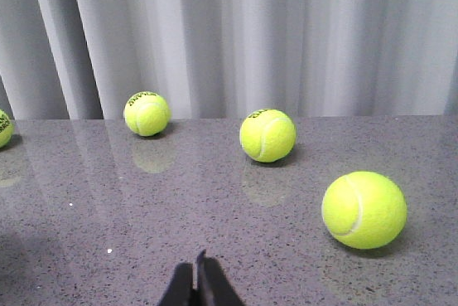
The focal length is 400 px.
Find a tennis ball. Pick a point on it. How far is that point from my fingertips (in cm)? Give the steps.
Where the fingertips would meet: at (198, 290), depth: about 11.7 cm
Tennis ball: at (363, 205), depth: about 32.1 cm
Forward = object depth - fingertip depth = 32.1 - 11.7 = 20.4 cm
Right of the fingertips: about 13.1 cm
Down from the fingertips: about -1.2 cm
Distance = sqrt(forward^2 + right^2 + down^2) = sqrt(20.4^2 + 13.1^2 + (-1.2)^2) = 24.3 cm
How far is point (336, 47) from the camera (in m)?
0.58
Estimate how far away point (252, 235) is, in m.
0.38
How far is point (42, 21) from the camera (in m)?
0.67
